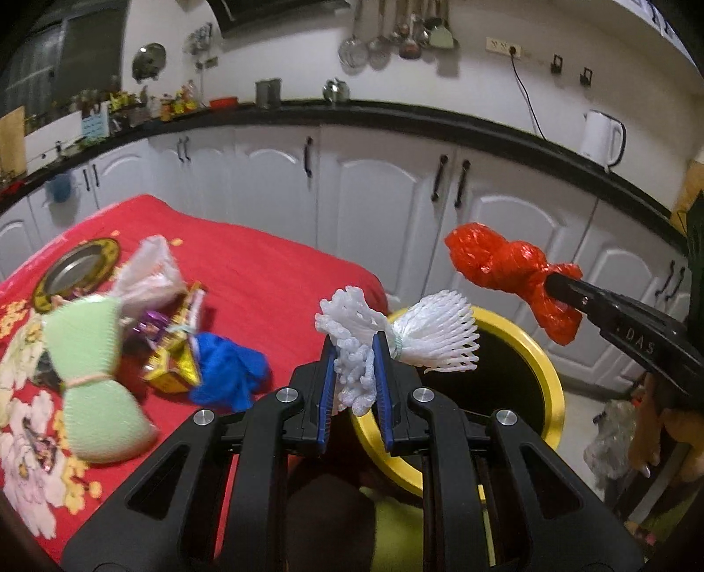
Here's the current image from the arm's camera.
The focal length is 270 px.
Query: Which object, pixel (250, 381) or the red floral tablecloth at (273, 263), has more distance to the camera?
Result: red floral tablecloth at (273, 263)
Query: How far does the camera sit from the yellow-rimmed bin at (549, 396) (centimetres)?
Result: 25.0
